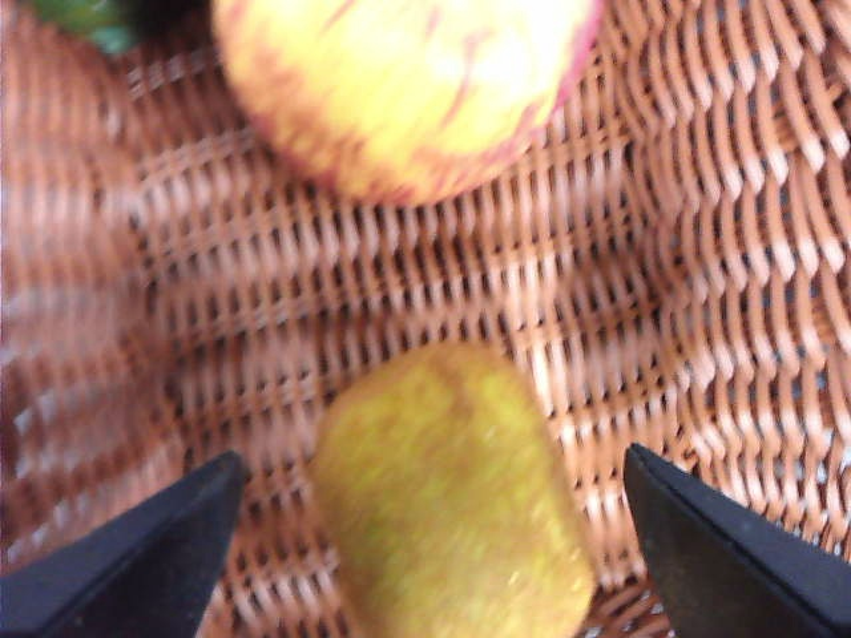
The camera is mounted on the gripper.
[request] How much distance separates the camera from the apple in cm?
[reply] 9.6 centimeters
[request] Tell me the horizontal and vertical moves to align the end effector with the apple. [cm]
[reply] left 0.6 centimeters and up 7.2 centimeters
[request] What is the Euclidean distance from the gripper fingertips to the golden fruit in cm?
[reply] 1.3 centimeters
